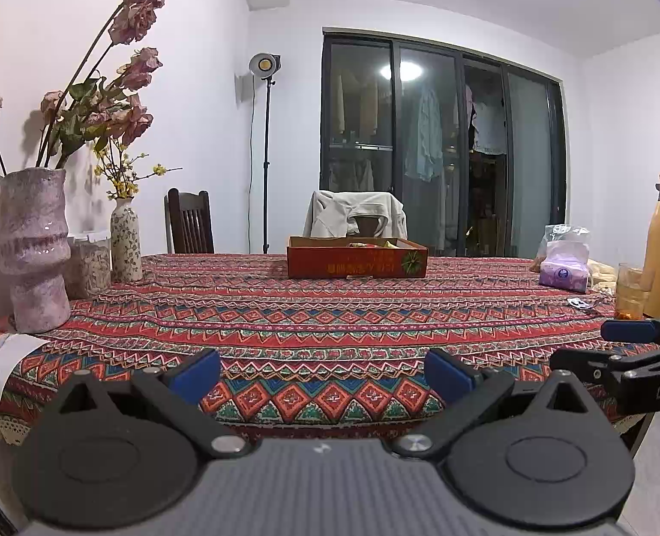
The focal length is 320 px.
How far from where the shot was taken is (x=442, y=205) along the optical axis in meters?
2.495

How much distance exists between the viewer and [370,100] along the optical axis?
2.272m

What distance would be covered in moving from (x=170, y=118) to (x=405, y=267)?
1000 mm

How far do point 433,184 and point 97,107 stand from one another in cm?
245.4

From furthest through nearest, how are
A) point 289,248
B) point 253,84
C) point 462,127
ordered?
point 462,127 → point 253,84 → point 289,248

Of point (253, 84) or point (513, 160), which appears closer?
point (253, 84)

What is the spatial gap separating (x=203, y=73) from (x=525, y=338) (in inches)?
63.84

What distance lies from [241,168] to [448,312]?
1829 mm

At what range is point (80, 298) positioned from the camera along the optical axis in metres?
0.483

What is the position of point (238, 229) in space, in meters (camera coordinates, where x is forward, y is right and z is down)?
(1.987, -0.584, -0.245)

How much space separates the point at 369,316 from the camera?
0.481 m

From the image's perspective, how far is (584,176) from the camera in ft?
7.403

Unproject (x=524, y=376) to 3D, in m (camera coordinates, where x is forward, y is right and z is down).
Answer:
(0.284, 0.210, 0.116)

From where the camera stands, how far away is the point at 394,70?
2.176 meters

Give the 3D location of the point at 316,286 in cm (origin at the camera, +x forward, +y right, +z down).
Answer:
(64.2, -2.8, 3.8)

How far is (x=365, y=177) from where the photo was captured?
2.407m

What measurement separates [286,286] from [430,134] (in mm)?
2233

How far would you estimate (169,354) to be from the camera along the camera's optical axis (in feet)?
1.062

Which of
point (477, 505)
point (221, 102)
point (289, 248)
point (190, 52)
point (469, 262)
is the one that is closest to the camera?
point (477, 505)

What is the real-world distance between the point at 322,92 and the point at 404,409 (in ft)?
7.683

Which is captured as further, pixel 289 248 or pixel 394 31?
pixel 394 31

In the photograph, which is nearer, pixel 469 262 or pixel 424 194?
pixel 469 262

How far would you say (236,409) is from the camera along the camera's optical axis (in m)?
0.247
